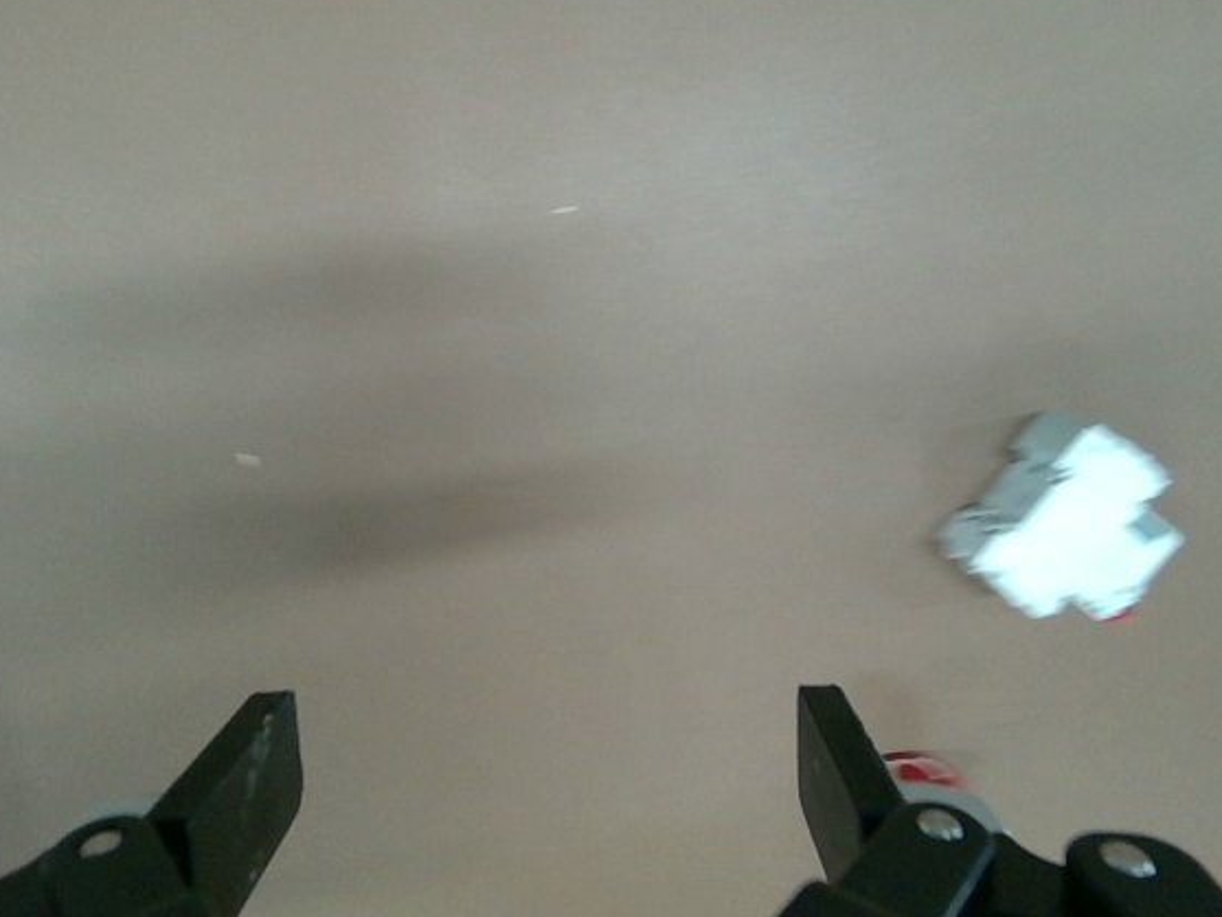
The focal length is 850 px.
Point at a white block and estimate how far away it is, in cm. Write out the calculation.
Location: (1060, 516)
Edge pixels: (1009, 604), (1131, 441)
Size in the image = √((1131 - 1009)² + (604 - 441)²) = 204 px
True size ≈ 8.3 cm
Depth = focal length · true size / size in the image = 850 · 8.3 / 204 = 34.6 cm
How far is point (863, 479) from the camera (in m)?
0.374
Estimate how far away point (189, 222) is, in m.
0.336
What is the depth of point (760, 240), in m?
0.353
